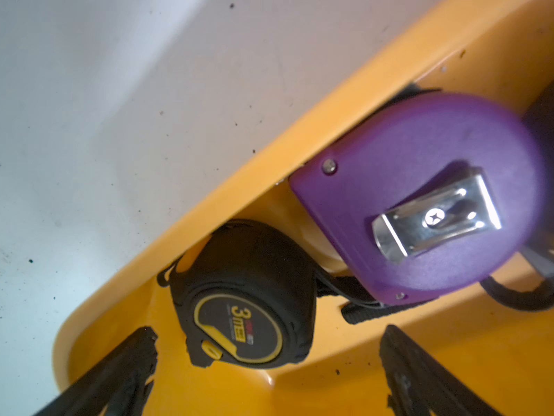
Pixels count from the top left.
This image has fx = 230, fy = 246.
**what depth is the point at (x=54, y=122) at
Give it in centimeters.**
The camera is 11.0 centimeters from the point at (x=54, y=122).

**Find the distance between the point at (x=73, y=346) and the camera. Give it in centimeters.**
6.8 centimeters, roughly.

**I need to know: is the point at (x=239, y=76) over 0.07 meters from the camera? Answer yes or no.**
yes

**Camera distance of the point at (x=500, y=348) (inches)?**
Maybe 4.9 inches.

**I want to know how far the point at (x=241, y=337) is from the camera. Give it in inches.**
Maybe 3.8 inches.

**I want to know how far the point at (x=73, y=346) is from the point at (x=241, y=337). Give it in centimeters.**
5.6 centimeters

